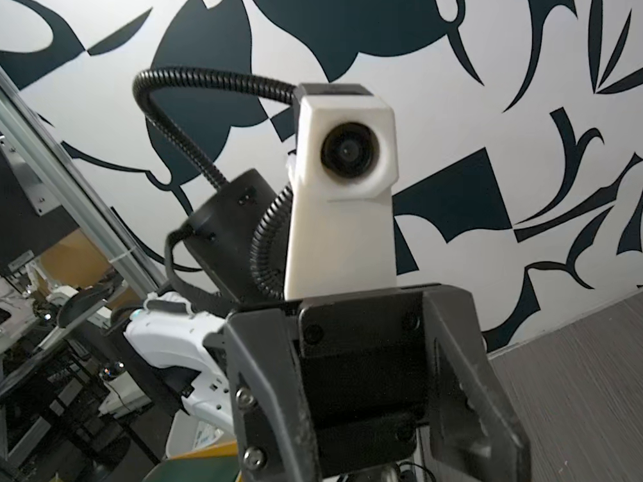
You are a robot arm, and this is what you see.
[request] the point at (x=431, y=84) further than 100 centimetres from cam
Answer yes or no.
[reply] no
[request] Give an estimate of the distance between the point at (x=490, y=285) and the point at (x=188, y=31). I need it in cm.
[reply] 55.7 centimetres
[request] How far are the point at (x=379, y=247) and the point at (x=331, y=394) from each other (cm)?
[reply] 6.0 centimetres
